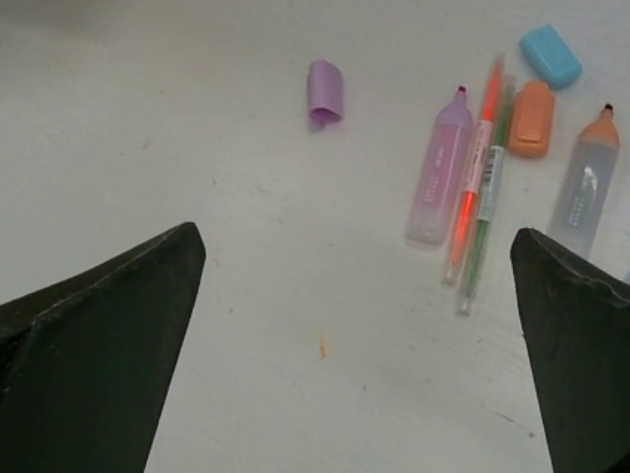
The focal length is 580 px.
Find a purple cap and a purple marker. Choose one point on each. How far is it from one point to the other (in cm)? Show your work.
Purple cap: pixel (325, 79), depth ≈ 38.6 cm
Purple marker: pixel (436, 192), depth ≈ 34.4 cm
Offset across the image ≈ 10.1 cm
Depth offset = 38.6 − 34.4 = 4.2 cm
Distance = √(offset across the image² + depth offset²) = √(10.1² + 4.2²) = 10.9 cm
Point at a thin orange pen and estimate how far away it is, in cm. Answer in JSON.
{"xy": [492, 91], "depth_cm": 37.1}
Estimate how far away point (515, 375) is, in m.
0.305
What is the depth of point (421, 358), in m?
0.318
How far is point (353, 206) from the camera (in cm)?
36.4
